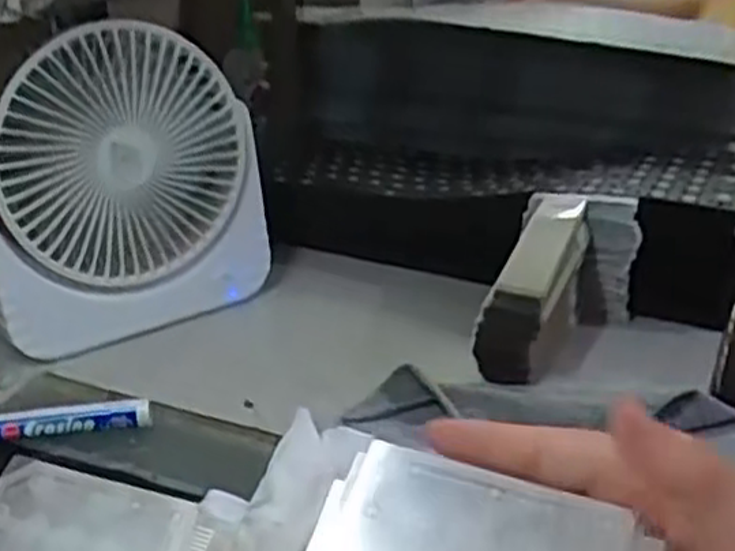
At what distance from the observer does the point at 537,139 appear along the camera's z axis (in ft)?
2.73

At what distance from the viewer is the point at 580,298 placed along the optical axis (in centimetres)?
62.1

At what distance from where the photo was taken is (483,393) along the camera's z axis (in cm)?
50.9

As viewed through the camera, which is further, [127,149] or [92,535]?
[127,149]

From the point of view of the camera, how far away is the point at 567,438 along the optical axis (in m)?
0.33

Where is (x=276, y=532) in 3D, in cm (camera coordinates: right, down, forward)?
(-4.0, 11.3, 39.7)

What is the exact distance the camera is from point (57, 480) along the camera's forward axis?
0.36 meters

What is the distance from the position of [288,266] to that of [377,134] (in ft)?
0.57

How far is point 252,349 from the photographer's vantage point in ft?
2.00

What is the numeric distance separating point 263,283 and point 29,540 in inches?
13.64

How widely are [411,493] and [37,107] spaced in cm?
35.4

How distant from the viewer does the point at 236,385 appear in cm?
58.8

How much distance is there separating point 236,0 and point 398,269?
395 millimetres

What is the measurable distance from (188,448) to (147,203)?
0.17 m

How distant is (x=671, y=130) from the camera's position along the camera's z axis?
2.341 ft

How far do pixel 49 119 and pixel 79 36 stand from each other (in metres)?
0.05

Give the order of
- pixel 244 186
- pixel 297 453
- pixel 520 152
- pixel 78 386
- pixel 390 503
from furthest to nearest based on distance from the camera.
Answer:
pixel 520 152
pixel 244 186
pixel 78 386
pixel 297 453
pixel 390 503

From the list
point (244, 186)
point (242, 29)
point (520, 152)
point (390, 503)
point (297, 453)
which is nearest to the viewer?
point (390, 503)

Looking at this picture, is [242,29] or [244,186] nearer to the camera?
[244,186]

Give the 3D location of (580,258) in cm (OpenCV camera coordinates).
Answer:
(13.8, -1.1, 59.7)

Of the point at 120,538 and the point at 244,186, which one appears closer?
the point at 120,538

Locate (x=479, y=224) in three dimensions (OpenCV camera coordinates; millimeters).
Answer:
(83, -38, 683)

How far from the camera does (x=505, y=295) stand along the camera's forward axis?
0.53 m
